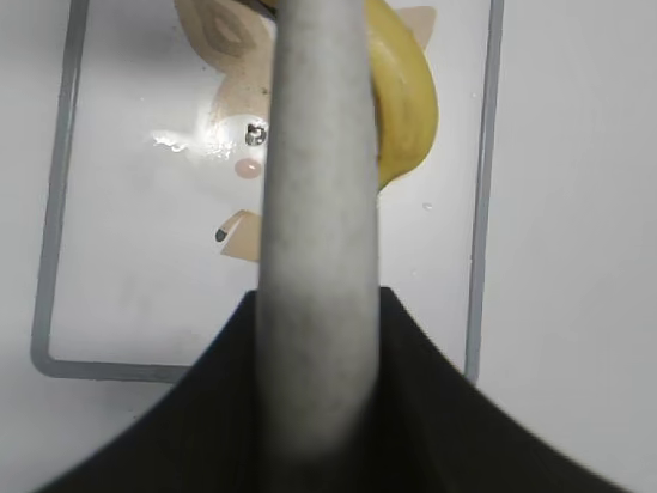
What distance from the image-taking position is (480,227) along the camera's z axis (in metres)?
0.323

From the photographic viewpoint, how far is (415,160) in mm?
299

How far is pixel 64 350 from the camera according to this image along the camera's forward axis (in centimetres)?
28.9

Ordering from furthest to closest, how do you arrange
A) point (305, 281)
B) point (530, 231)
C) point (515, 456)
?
point (530, 231), point (305, 281), point (515, 456)

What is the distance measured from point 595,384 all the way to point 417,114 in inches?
7.38

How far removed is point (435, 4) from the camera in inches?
12.38

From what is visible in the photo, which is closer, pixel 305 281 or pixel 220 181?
pixel 305 281

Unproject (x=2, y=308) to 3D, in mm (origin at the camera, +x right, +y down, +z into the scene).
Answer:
(-158, 30, 289)

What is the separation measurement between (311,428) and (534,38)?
30.1 centimetres

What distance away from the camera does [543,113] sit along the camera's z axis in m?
0.329

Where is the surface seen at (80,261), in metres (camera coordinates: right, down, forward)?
(-0.121, 0.007, 0.290)

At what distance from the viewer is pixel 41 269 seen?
0.288 m

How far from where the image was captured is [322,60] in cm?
9.5

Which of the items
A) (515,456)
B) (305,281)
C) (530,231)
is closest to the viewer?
(515,456)

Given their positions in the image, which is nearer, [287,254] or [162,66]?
[287,254]

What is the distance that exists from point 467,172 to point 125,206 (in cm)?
18.1

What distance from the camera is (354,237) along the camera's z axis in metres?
0.093

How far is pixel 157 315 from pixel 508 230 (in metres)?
0.194

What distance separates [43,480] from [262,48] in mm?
241

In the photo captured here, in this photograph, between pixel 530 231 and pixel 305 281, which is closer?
pixel 305 281

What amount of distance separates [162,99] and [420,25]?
143mm

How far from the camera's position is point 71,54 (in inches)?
11.31

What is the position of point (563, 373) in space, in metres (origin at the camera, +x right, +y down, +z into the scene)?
(0.132, 0.072, 0.338)
